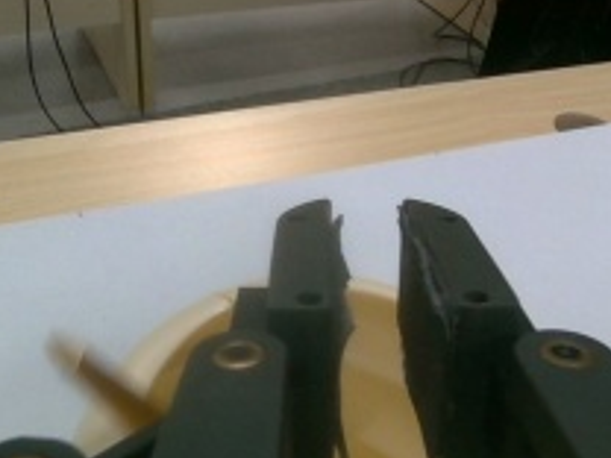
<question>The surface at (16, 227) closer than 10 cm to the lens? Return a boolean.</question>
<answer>false</answer>
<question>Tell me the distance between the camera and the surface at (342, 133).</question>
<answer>41 cm</answer>
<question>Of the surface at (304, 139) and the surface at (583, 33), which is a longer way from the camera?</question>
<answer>the surface at (583, 33)</answer>
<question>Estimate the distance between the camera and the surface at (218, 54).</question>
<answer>171 cm</answer>
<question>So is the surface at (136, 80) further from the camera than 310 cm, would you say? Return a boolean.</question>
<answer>false</answer>
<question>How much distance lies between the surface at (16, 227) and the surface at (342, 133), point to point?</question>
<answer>21 cm</answer>
